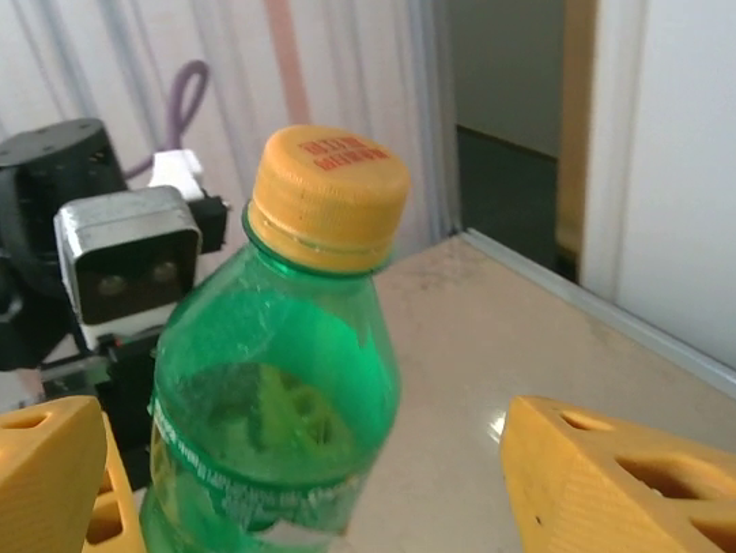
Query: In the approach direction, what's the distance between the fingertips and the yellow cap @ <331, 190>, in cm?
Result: 1.7cm
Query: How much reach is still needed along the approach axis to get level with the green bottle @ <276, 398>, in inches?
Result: 0.5in
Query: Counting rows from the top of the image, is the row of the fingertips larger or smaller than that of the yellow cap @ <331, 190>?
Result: larger
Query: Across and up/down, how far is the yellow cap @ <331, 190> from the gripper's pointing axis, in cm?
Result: 0.5cm to the right / 3.7cm up
